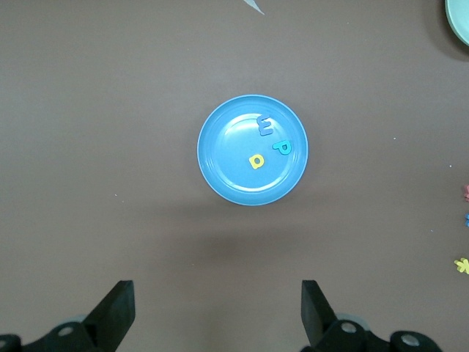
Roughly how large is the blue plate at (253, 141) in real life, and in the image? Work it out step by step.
Actual span ≈ 19.6 cm
Edge pixels: (197, 149), (308, 149)
Span in the image = 308 - 197 = 111 px
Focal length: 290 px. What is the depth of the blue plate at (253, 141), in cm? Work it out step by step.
Distance = focal length × actual span / span in the image = 290 × 19.6 / 111 = 51.2 cm
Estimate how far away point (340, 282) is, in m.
0.565
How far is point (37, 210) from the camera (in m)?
0.550
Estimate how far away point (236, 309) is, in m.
0.575
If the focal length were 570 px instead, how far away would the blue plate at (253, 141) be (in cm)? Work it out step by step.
Distance = focal length × actual span / span in the image = 570 × 19.6 / 111 = 100.6 cm
